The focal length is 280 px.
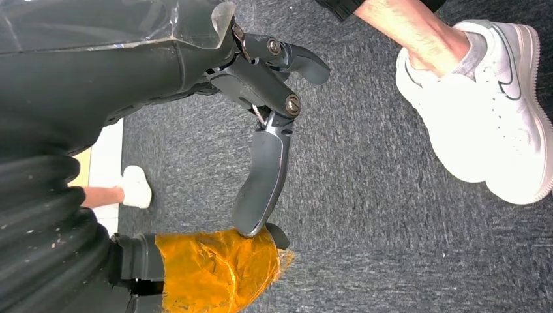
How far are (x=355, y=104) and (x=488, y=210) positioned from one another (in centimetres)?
35.0

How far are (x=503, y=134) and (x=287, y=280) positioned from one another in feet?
1.877

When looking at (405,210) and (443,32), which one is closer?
(443,32)

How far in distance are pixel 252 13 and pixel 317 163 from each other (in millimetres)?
588

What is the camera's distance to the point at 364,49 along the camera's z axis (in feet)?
2.313

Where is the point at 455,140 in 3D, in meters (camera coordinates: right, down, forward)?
(0.294, -0.023, 0.460)

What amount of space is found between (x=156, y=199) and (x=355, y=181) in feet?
2.766

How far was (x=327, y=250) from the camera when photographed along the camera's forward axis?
2.234ft

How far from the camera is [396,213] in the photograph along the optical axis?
606mm

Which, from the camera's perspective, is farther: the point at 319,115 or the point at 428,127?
the point at 319,115

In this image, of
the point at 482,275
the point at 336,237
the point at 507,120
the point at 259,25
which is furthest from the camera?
the point at 259,25

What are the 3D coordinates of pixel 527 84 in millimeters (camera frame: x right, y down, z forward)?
(363, -101, 404)

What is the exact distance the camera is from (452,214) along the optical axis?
546mm

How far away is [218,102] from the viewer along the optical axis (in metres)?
1.031

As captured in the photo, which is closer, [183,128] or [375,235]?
[375,235]

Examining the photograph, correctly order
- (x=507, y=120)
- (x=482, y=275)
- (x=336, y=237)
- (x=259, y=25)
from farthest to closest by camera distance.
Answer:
(x=259, y=25) → (x=336, y=237) → (x=482, y=275) → (x=507, y=120)

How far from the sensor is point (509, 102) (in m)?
0.377

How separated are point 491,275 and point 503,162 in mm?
242

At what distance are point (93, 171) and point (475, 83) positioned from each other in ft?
5.347

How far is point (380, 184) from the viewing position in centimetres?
63.2

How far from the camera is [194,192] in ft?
3.354

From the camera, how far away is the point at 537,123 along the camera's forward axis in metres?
0.379

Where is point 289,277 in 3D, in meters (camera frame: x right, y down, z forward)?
(0.032, 0.320, 0.729)
